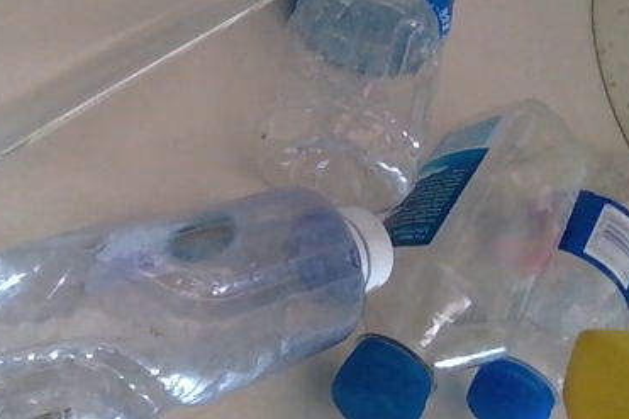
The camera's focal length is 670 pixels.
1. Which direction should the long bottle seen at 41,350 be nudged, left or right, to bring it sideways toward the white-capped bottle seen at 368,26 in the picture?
right
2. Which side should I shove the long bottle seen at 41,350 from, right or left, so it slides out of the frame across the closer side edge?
right
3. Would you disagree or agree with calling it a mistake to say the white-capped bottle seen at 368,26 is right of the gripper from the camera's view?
disagree
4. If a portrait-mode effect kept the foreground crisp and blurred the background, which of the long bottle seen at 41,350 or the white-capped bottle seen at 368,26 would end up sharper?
the long bottle
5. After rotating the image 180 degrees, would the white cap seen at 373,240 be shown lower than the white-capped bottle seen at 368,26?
no
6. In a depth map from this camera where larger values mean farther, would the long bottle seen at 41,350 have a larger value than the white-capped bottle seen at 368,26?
no
